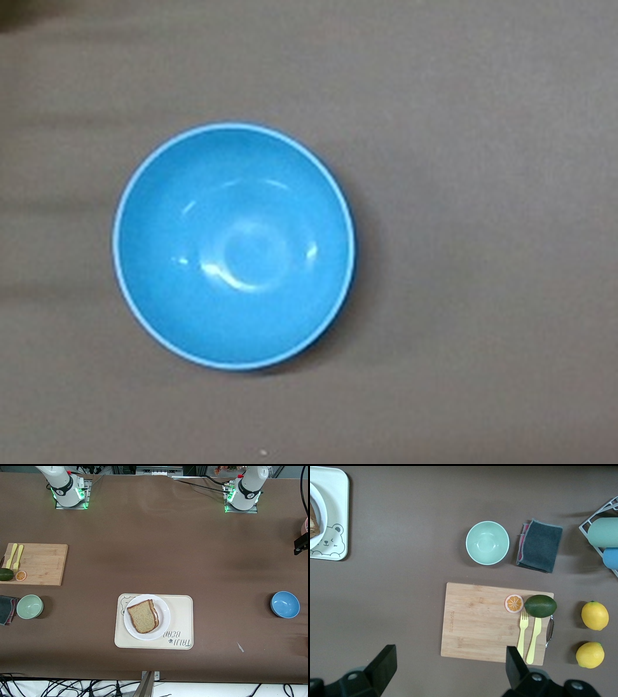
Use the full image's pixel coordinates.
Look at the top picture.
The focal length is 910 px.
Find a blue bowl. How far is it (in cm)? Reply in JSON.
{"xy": [234, 245], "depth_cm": 54.3}
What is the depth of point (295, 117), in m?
0.546
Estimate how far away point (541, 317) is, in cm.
55.0
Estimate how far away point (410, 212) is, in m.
0.548
